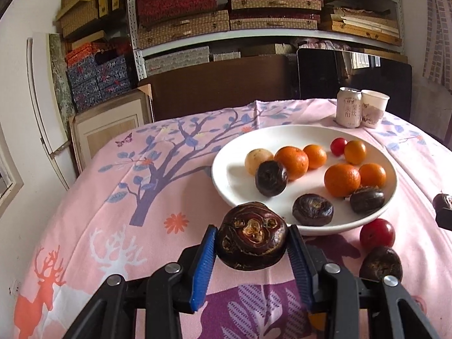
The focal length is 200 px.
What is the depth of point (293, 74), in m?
1.038
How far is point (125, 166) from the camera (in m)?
0.361
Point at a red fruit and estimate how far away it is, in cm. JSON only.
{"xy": [377, 233], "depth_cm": 15.8}
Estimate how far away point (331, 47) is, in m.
1.026
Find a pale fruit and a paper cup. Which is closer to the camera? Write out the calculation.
Pale fruit: pixel (255, 156), depth ≈ 26.9 cm
Paper cup: pixel (373, 100), depth ≈ 37.6 cm
Comparison: 26.9 < 37.6
Answer: pale fruit
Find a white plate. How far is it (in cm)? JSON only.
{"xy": [233, 181], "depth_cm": 27.0}
